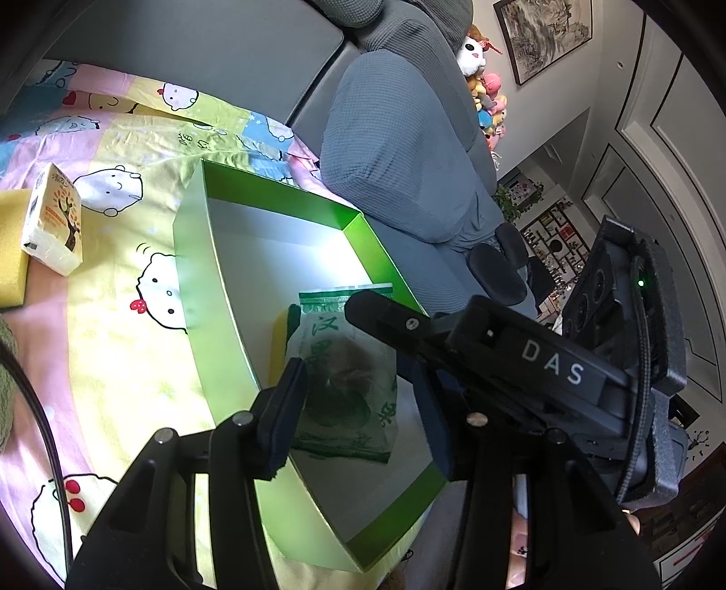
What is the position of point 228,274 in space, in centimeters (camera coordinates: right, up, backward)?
(-11.3, 1.8, -21.4)

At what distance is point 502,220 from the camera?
4.693ft

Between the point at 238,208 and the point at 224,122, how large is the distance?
0.307 meters

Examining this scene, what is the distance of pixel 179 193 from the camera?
8.93 inches

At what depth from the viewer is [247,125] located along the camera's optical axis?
414 mm

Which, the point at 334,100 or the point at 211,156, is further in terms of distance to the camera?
the point at 334,100

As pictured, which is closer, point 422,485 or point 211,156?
point 422,485

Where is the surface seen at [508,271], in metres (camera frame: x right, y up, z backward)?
(0.766, 0.131, -1.330)

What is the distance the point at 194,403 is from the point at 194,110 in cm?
45.2

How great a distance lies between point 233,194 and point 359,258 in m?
0.160

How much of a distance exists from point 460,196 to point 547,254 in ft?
13.228

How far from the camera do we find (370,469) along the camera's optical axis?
0.197m

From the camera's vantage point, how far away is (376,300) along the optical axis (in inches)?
4.82

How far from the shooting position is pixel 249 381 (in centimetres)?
10.6

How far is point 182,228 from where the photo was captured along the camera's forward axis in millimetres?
171

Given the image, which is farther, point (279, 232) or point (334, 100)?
point (334, 100)

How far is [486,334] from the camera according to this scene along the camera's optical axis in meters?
0.073

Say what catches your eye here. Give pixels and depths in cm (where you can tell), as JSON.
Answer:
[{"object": "yellow sponge", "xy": [12, 241]}, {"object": "tissue pack", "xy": [55, 223]}, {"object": "clear snack bag", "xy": [345, 377]}, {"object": "green box", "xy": [195, 345], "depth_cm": 15.0}]
